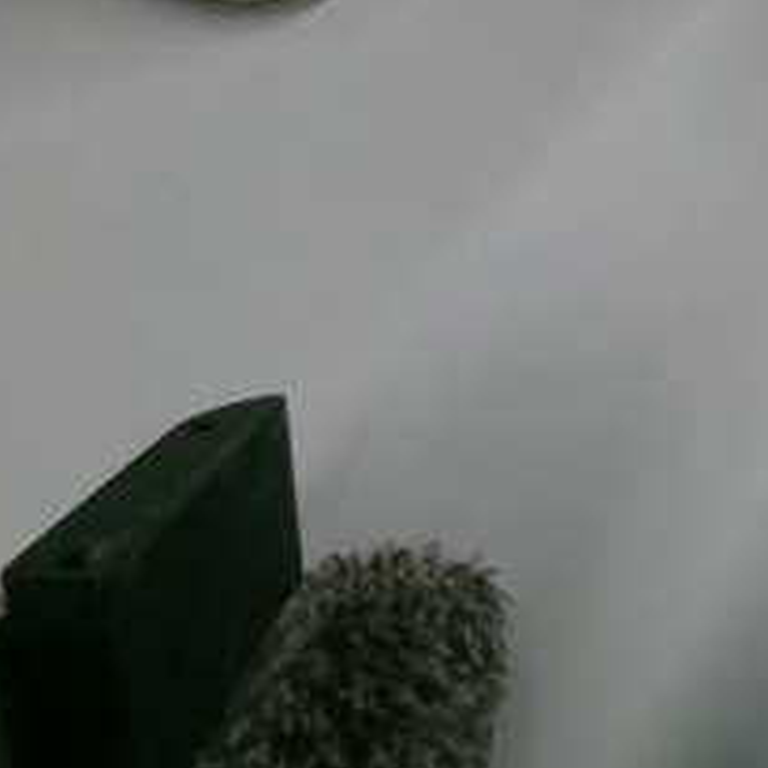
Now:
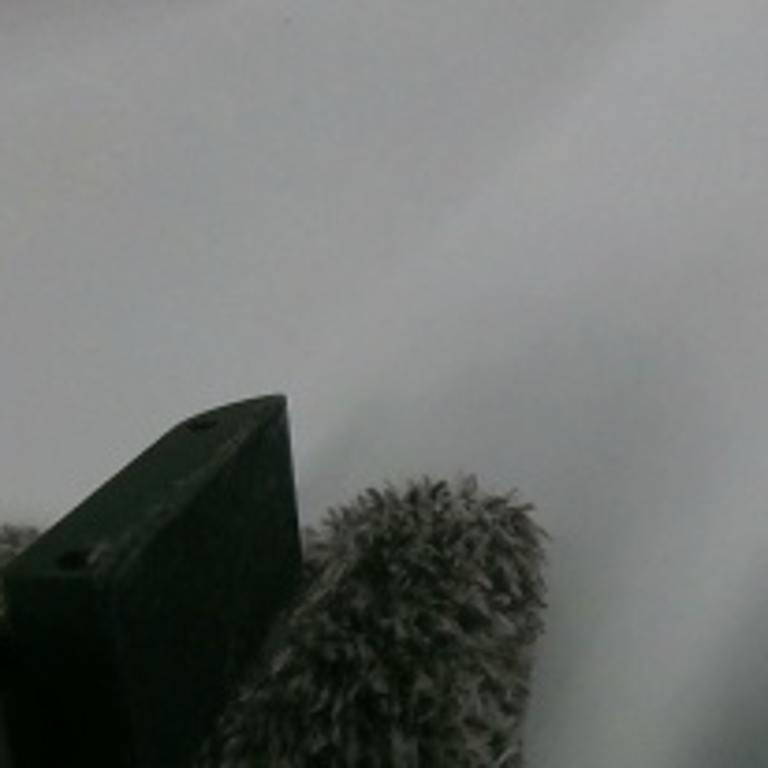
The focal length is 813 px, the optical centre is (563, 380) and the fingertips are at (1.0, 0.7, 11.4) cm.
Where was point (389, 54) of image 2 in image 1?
[369, 111]
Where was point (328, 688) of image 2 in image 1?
[284, 760]
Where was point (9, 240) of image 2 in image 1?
out of view
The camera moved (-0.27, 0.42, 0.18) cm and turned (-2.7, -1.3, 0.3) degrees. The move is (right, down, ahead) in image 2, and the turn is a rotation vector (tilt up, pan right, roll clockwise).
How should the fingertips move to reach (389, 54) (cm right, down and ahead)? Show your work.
Match in image 1: (369, 111)
Lens distortion: small, but there's too little parallax to triangulate reliably
Depth by eye ≈ 19.9 cm
Right of the camera = (x - centre x) · depth / focal length = (389 - 563) · 19.9 / 813 = -4.3 cm
Down from the camera = (y - centre y) · depth / focal length = (54 - 380) · 19.9 / 813 = -8.0 cm
Offset = (right, down, depth) - fingertips = (-4.3, -8.0, 19.9) - (1.0, 0.7, 11.4) = (-5.3, -8.7, 8.5) cm
Between the fingers? no
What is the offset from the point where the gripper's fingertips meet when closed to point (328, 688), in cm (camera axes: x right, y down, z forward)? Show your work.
Match in image 1: (284, 760)
Lens distortion: small, but there's too little parallax to triangulate reliably
Depth by eye ≈ 8.9 cm
Right of the camera = (x - centre x) · depth / focal length = (328 - 563) · 8.9 / 813 = -2.6 cm
Down from the camera = (y - centre y) · depth / focal length = (688 - 380) · 8.9 / 813 = 3.4 cm
Offset = (right, down, depth) - fingertips = (-2.6, 3.4, 8.9) - (1.0, 0.7, 11.4) = (-3.6, 2.7, -2.5) cm
Between the fingers? no
